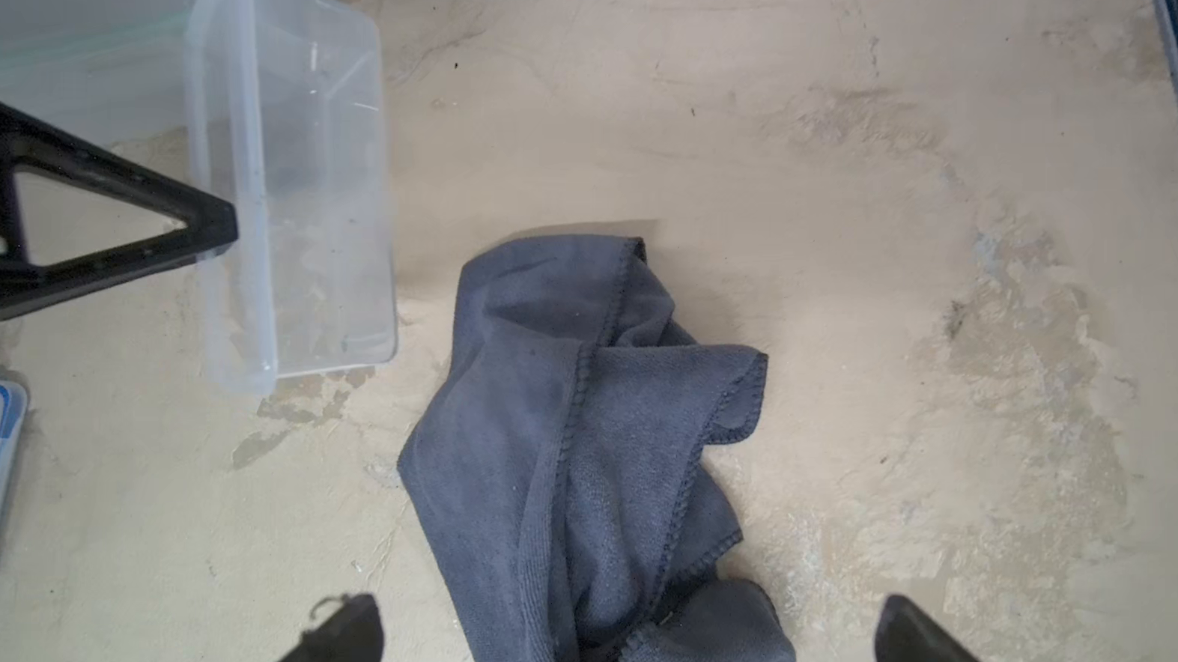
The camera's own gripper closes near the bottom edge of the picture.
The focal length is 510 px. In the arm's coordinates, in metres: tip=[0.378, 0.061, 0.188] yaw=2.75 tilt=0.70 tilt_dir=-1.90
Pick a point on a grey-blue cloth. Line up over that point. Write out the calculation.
Grey-blue cloth: at (575, 513)
Where the gripper would land: (646, 543)
Error right in the picture: about -0.030 m
Error up in the picture: about 0.013 m
Picture right, in the arm's axes = (cos(yaw), sin(yaw)) = (cos(2.75), sin(2.75)) = (-0.924, 0.382)
Picture up, in the arm's axes = (-sin(yaw), cos(yaw)) = (-0.382, -0.924)
Move = error right * picture right + error up * picture up = -0.030 * (-0.924, 0.382) + 0.013 * (-0.382, -0.924) = (0.023, -0.023) m
Goal = tip + move = (0.378, 0.061) + (0.023, -0.023) = (0.401, 0.038) m
Distance to move = sqrt(0.023^2 + (-0.023)^2) = 0.033 m
Lined up before the move (within 0.02 m)? 0.033 >= 0.02, so no
